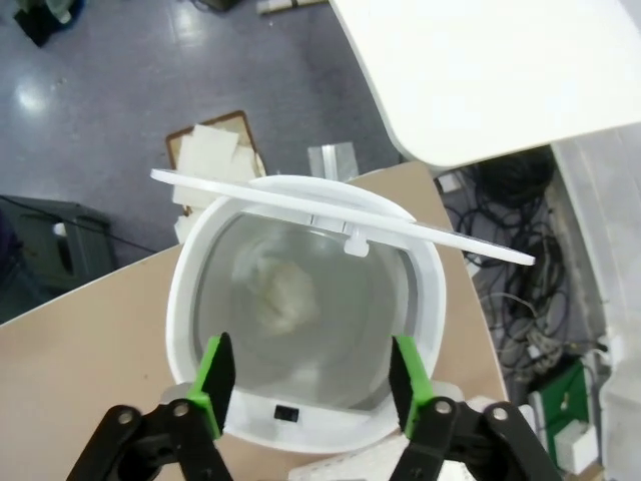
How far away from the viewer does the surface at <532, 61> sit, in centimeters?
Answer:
It's 34.5 centimeters away.
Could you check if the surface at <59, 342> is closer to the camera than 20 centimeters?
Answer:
Nope.
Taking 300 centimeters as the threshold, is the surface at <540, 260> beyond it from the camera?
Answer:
Nope.
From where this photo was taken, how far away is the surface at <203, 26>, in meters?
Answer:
I'd estimate 1.217 meters.
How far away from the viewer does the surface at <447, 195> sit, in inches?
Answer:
Estimated at 47.6 inches.
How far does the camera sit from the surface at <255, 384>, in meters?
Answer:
Maybe 0.177 meters.
